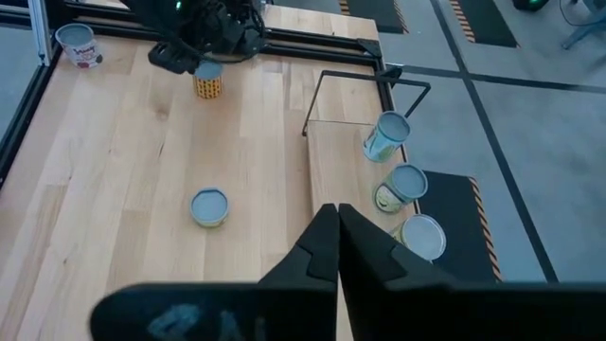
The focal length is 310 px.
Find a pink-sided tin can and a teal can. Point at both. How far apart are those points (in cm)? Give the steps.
Pink-sided tin can: at (74, 36), depth ≈ 60.4 cm
Teal can: at (390, 133), depth ≈ 55.5 cm
Difference across the image ≈ 64.5 cm
Depth difference = 60.4 - 55.5 = 4.9 cm
Straight-line distance = sqrt(difference across the image^2 + depth difference^2) = sqrt(64.5^2 + 4.9^2) = 64.7 cm
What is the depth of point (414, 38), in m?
2.367
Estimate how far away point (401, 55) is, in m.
2.230
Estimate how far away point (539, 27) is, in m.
2.836
